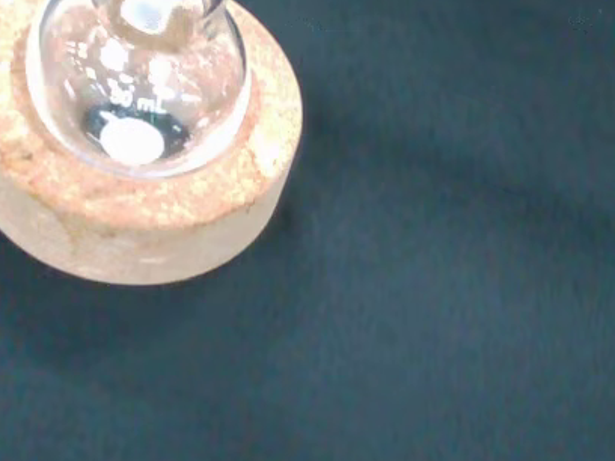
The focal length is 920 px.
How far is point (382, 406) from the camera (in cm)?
23.6
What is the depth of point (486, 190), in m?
0.28
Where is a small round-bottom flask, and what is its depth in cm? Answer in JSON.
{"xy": [137, 73], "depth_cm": 20.2}
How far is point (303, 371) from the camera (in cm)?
23.3
